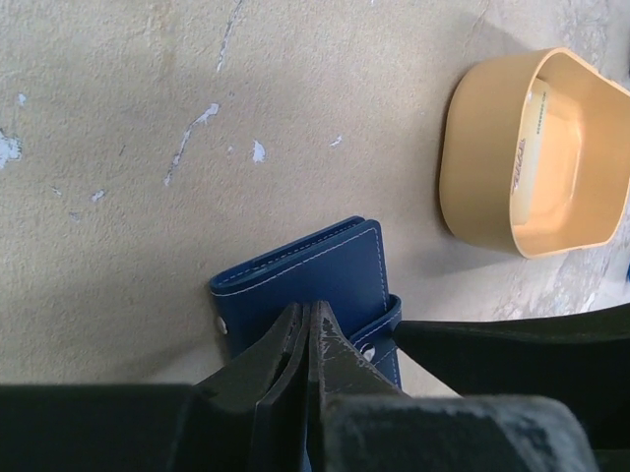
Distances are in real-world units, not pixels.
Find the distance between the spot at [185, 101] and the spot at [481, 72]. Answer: 143 mm.
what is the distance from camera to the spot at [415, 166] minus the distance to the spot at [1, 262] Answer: 97 mm.
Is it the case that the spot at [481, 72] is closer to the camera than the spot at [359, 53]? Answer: No.
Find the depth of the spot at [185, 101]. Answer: 130 mm.
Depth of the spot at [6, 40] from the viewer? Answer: 101 mm.
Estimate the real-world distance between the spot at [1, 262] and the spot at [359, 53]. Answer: 140 mm.
